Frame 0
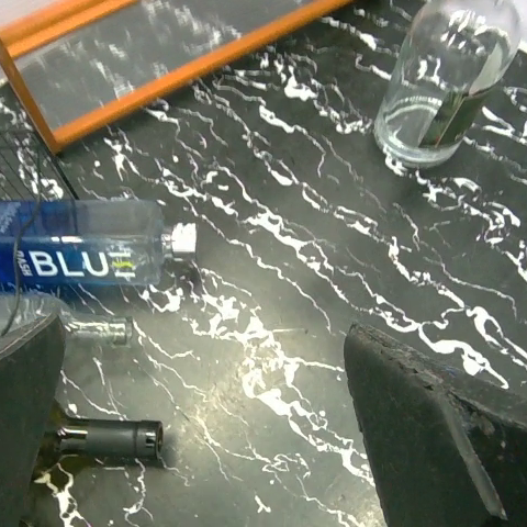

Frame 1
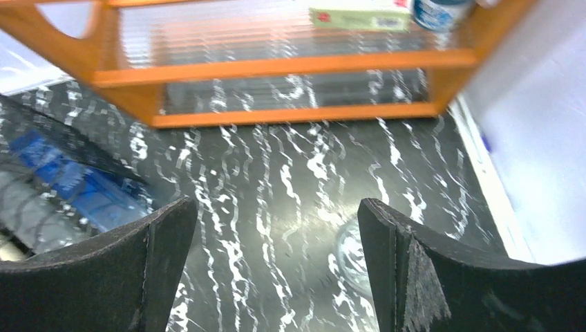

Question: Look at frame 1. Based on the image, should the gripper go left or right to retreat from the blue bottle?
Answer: Left

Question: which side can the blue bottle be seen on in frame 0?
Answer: Left

